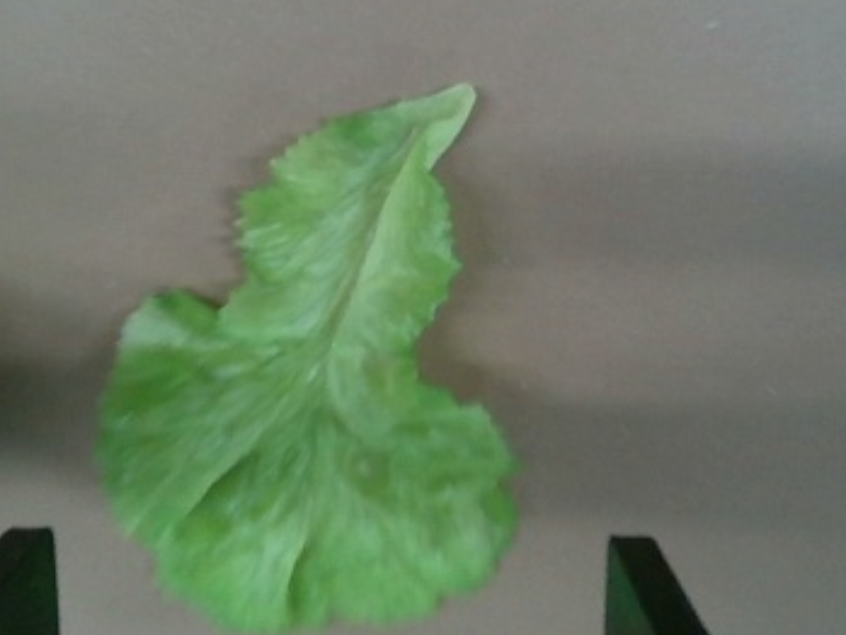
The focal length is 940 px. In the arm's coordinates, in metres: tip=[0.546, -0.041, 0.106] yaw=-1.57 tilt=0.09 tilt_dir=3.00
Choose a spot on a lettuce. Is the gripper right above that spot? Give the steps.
Lettuce: at (309, 405)
Spot straight below the gripper: (361, 375)
Gap right in the picture ≈ -0.015 m
Gap up in the picture ≈ -0.014 m
Picture right, in the arm's axes = (cos(yaw), sin(yaw)) = (cos(-1.57), sin(-1.57)) = (0.001, -1.000)
Picture up, in the arm's axes = (-sin(yaw), cos(yaw)) = (1.000, 0.001)
Move = gap right × picture right + gap up × picture up = -0.015 × (0.001, -1.000) + (-0.014) × (1.000, 0.001) = (-0.014, 0.015) m
Target = tip + move = (0.546, -0.041) + (-0.014, 0.015) = (0.532, -0.026) m
Distance to move = √((-0.014)² + 0.015²) = 0.021 m
Lined up (within 0.02 m)? 0.021 ≥ 0.02, so no
